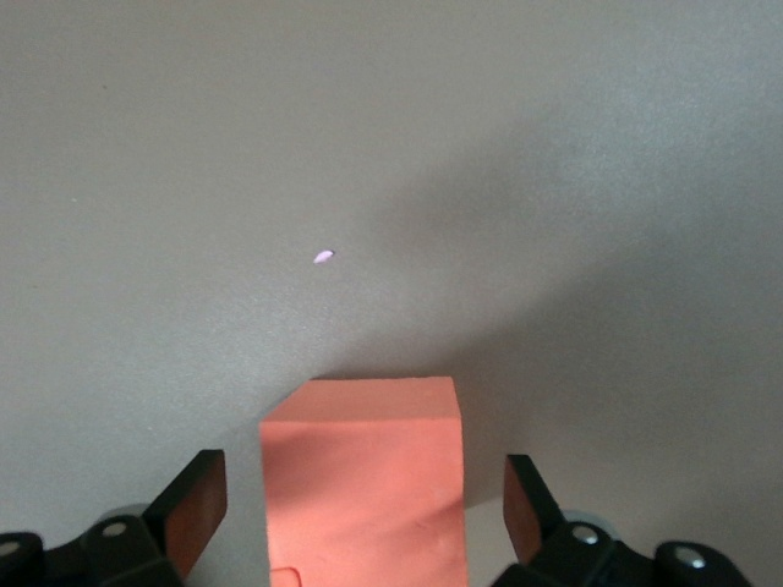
(1) up or down in the picture so the gripper points at the orange block
Answer in a sentence.
Solution: In the camera picture, the jaws need to travel toward the orange block by going up.
